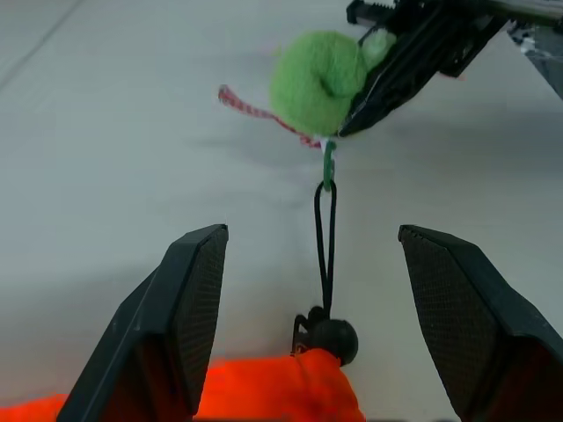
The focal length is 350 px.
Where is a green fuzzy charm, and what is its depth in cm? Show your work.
Pixel: (321, 72)
Edge pixels: (289, 46), (359, 91)
Size in the image = √((359 − 289)² + (91 − 46)²) = 83 px
Physical size ≈ 3.5 cm
Depth = focal length × physical size ÷ size in the image = 350 × 3.5 ÷ 83 = 14.8 cm
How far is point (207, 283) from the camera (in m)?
0.080
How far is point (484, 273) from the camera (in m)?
0.069
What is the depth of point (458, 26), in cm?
14.9
